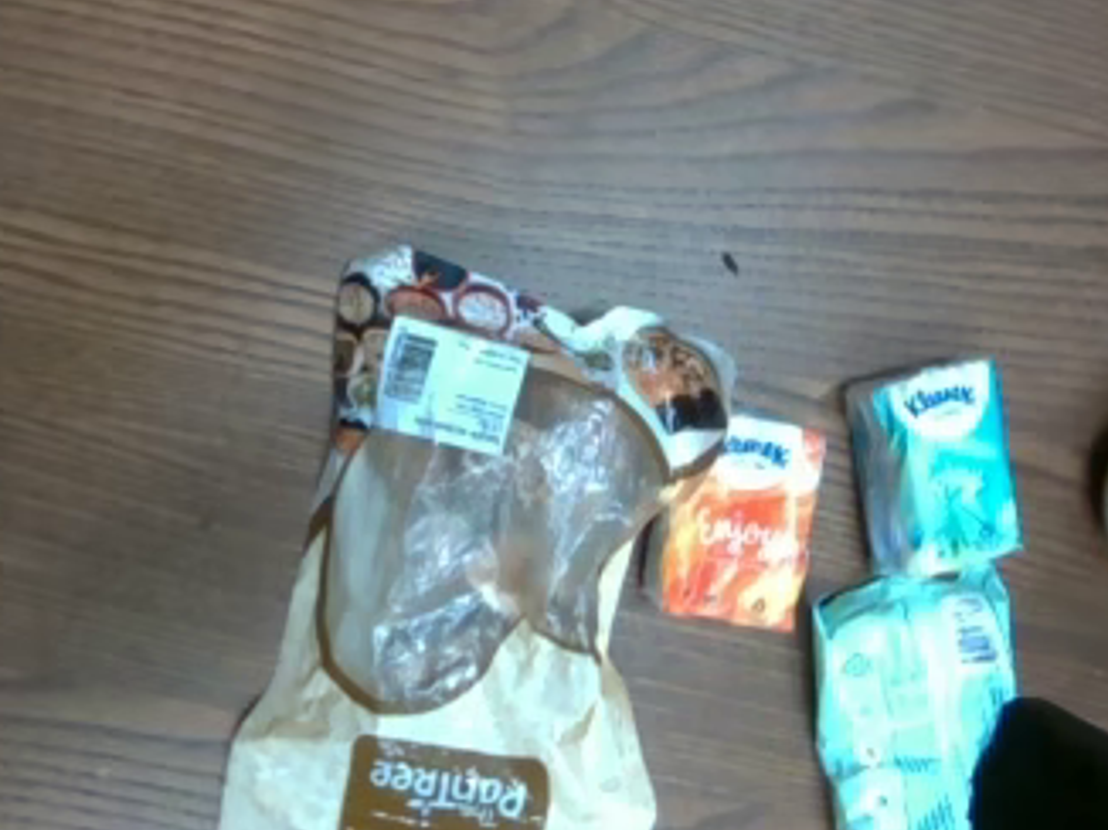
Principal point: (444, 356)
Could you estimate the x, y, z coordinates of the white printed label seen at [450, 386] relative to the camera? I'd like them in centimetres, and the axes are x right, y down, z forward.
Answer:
(0.2, 1.0, 37.7)
